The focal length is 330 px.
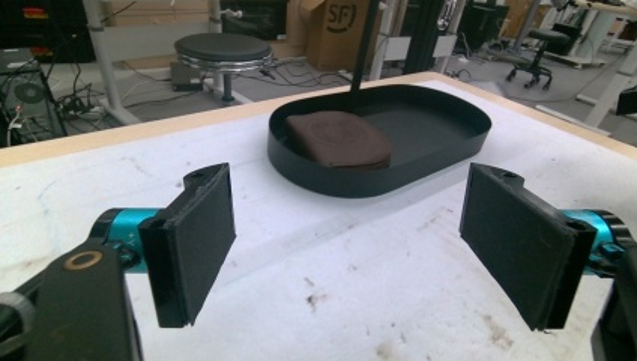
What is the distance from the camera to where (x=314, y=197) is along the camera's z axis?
0.948ft

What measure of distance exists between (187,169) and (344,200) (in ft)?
0.487

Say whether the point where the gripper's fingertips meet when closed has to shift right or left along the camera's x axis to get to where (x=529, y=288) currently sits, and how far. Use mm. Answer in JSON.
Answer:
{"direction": "right", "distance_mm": 40}

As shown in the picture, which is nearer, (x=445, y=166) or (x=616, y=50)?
(x=445, y=166)

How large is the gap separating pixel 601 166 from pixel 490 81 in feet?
9.697

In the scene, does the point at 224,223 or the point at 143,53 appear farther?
the point at 143,53

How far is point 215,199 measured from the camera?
8.9 cm

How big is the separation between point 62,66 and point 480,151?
100.87 inches

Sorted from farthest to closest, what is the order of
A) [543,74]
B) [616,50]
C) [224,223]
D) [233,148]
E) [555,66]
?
[616,50], [555,66], [543,74], [233,148], [224,223]

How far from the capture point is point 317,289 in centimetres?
21.2

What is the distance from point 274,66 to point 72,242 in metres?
2.585

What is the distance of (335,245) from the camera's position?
0.245 meters

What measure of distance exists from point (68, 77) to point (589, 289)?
2485 mm

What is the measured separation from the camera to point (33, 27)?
6.394 ft

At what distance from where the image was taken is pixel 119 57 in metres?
1.544

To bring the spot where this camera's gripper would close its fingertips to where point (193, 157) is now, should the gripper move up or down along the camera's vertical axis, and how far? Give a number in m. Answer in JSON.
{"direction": "up", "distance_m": 0.030}

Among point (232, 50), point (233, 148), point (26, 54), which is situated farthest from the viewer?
point (26, 54)

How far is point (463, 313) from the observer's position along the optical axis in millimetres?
210

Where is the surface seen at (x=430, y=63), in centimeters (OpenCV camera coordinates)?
(48.3, -50.4, 140.5)

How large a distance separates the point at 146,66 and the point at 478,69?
9.746ft

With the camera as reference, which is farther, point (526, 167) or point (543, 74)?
point (543, 74)

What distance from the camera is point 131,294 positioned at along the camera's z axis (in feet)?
0.640

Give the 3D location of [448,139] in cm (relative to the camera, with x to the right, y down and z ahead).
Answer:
(16.6, -5.3, 41.8)

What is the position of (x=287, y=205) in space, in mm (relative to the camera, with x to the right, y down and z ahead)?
(-26, 21, 276)

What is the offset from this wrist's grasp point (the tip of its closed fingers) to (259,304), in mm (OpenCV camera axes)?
(-46, 68, 85)

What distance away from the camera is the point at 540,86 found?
3.045 m

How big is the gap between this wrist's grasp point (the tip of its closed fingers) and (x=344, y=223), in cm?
15.5
